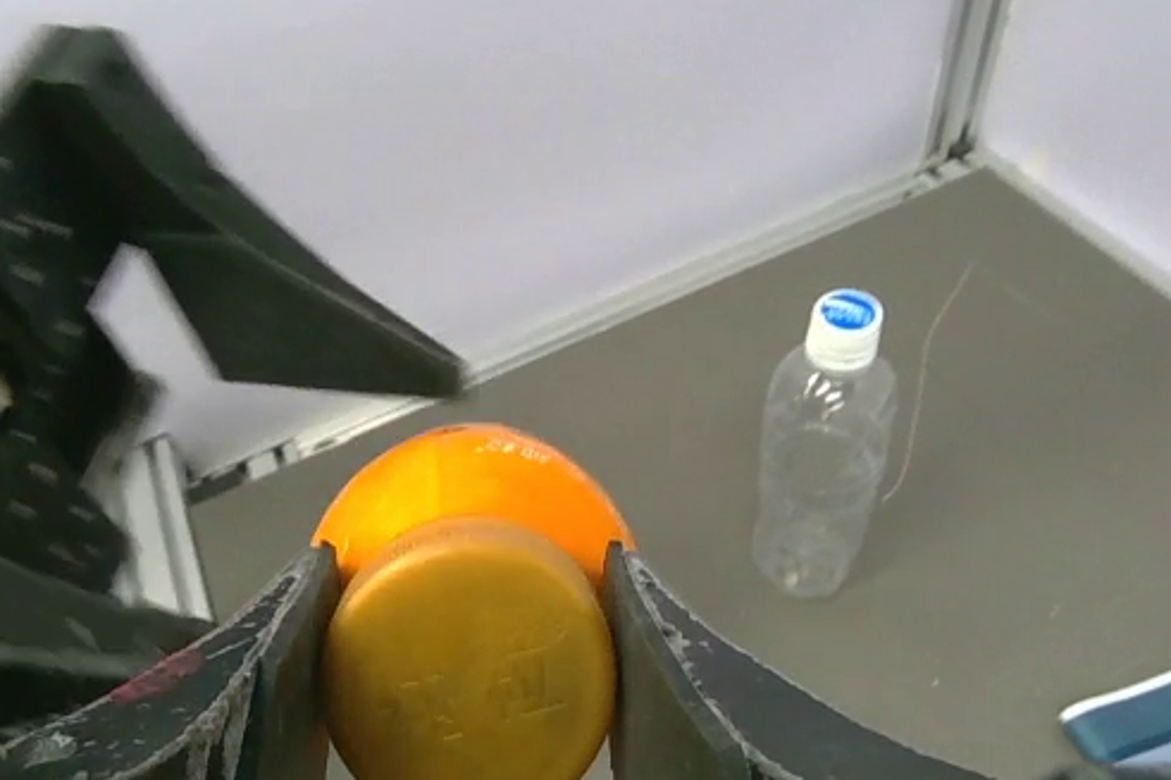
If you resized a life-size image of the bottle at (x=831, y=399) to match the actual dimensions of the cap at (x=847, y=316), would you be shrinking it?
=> yes
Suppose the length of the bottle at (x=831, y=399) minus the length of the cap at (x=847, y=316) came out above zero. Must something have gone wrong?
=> no
